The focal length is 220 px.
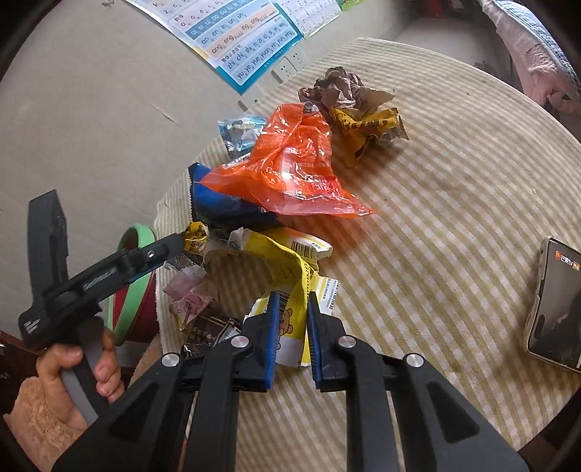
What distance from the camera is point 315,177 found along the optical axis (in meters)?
0.138

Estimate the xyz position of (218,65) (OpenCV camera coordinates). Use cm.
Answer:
(-20.6, -51.2, 45.5)

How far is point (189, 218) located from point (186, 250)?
124 mm

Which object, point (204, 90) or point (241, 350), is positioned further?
point (204, 90)

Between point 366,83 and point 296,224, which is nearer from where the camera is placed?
point 296,224

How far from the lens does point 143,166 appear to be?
46.0 cm

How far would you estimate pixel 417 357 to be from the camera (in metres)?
0.062

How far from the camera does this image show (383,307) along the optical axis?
0.128m

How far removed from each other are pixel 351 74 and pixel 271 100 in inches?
6.69

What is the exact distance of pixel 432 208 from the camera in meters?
0.131

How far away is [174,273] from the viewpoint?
0.886 ft

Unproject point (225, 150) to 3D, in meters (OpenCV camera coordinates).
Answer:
(-0.102, -0.149, 0.316)

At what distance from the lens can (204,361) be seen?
0.065 m

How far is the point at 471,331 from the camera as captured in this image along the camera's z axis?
9.1cm

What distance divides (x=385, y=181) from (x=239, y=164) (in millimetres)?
109

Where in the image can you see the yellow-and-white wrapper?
(293, 290)

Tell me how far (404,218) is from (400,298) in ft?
0.182
